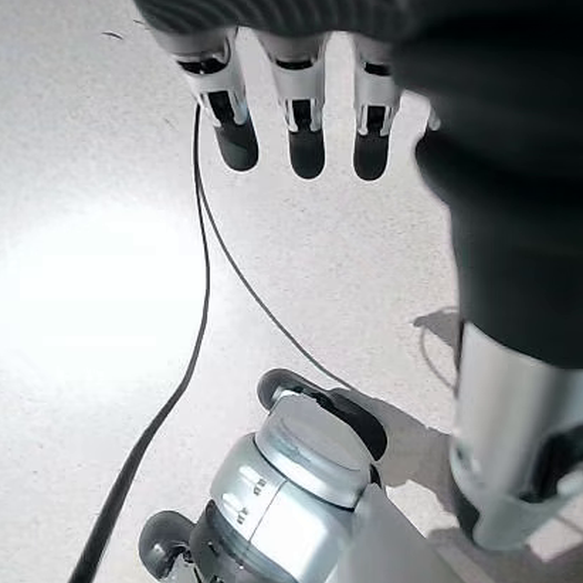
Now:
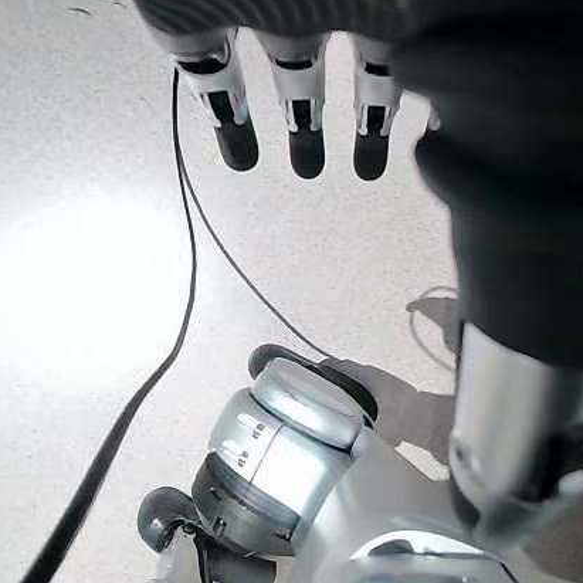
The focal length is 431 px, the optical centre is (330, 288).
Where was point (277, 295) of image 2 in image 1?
[289, 319]
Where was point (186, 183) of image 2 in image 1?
[203, 204]
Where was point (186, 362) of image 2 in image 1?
[197, 384]
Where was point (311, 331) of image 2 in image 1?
[322, 356]
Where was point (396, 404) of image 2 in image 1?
[405, 440]
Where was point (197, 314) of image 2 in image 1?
[210, 335]
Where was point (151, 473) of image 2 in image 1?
[154, 495]
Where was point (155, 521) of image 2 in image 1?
[156, 546]
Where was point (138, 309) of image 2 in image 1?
[151, 328]
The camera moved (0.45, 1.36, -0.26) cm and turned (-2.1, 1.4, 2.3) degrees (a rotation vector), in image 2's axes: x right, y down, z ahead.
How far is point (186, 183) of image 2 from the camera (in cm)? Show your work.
In image 1: (203, 204)
Lens distortion: small
Corrected for the turn = (203, 204) rotated by (2.1, -1.4, -2.3) degrees = (187, 192)
Parallax in y = 192 - 183 = 9 px, too small to triangulate
Depth ≈ 62.9 cm
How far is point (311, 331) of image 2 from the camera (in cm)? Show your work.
In image 1: (322, 356)
Lens distortion: small
Corrected for the turn = (322, 356) rotated by (2.1, -1.4, -2.3) degrees = (314, 340)
Parallax in y = 340 - 331 = 9 px, too small to triangulate
Depth ≈ 62.5 cm
